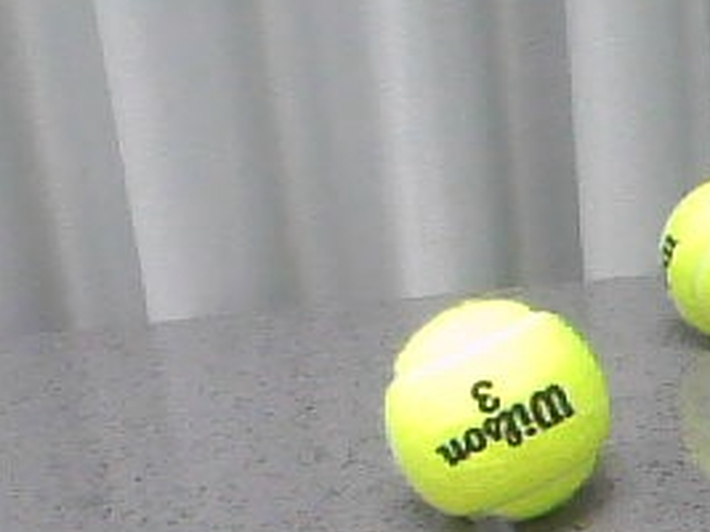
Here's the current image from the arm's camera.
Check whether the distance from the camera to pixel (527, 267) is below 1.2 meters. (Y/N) Y
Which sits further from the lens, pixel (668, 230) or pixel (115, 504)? pixel (668, 230)
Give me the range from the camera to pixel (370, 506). 0.420 meters
